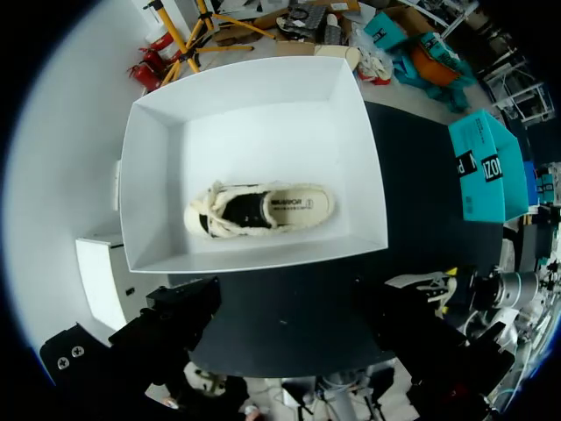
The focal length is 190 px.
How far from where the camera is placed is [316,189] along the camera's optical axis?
0.308 metres

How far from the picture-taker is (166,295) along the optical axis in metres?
0.066

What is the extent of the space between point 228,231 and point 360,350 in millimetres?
426

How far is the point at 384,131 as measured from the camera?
1.136ft

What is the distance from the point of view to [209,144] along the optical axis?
0.341 m

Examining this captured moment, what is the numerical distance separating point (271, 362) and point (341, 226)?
367 millimetres

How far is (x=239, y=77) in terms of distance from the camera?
0.240m

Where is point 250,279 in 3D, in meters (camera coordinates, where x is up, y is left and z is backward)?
(-0.125, 0.069, -0.344)

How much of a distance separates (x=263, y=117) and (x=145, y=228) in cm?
31.3

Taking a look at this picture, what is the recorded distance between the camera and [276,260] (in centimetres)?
23.3

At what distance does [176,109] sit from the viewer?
280 millimetres

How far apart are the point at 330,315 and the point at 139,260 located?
15.02 inches

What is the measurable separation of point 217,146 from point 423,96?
1.850m

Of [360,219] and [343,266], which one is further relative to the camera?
[343,266]

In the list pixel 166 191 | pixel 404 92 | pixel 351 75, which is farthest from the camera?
pixel 404 92

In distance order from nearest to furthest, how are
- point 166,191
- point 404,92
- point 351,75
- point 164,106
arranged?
point 351,75, point 164,106, point 166,191, point 404,92

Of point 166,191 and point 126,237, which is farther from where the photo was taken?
point 166,191

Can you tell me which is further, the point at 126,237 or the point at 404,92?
the point at 404,92

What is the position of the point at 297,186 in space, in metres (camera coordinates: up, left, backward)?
(0.047, -0.020, -0.300)

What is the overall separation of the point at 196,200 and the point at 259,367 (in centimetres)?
41.9

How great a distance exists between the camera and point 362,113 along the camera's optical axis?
21.1 cm

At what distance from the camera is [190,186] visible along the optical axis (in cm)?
34.1

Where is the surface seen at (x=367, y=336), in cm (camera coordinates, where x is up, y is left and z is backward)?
(-29.4, -20.0, -34.7)
